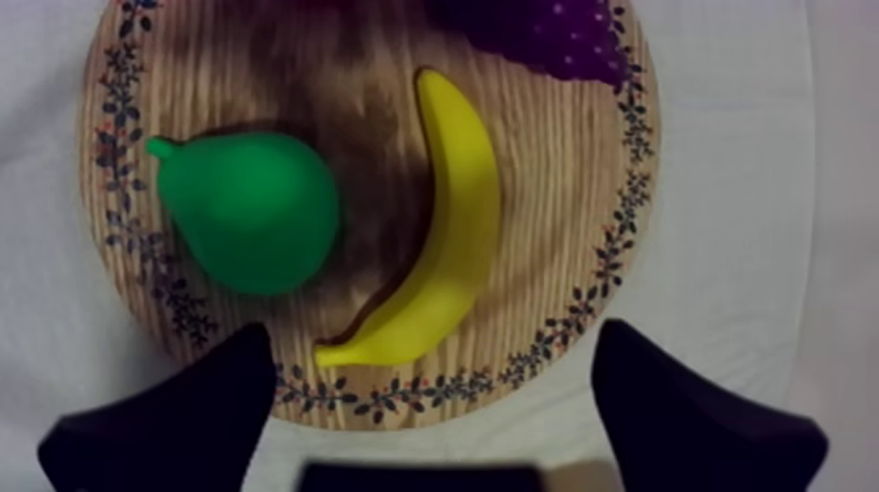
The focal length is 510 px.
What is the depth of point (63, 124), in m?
0.178
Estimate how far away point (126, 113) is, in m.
0.185
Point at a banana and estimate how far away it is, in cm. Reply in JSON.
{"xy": [459, 223], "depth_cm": 21.8}
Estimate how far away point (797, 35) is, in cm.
32.2
